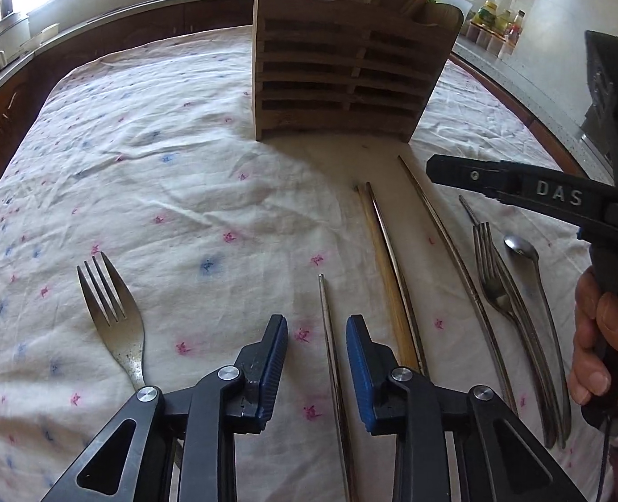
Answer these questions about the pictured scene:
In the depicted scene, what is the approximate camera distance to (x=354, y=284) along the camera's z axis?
0.14m

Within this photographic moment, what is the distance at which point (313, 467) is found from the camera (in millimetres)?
92

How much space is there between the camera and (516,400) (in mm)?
114

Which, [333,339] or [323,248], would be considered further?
[323,248]

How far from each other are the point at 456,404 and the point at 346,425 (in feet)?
0.19

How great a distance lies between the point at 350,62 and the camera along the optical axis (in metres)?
0.16

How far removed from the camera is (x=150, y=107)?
21.1 cm

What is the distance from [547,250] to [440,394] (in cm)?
22.4

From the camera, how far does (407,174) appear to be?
200 mm

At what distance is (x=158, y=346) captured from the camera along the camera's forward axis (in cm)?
11.1

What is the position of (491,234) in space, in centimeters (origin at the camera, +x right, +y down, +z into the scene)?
(14.4, -1.3, 18.3)

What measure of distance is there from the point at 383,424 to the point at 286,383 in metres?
0.06

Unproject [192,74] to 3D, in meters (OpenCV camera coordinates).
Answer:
(-0.138, -0.208, 0.256)

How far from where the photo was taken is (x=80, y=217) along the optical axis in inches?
5.45

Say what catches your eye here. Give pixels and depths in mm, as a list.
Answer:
- fork [112, 317]: 111 mm
- metal chopstick [334, 362]: 120 mm
- spoon [522, 246]: 177 mm
- flowered tablecloth [157, 192]: 157 mm
- wooden utensil holder [349, 68]: 161 mm

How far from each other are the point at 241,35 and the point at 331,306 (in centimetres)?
42.7

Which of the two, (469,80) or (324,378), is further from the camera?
(469,80)

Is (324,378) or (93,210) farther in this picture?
(93,210)
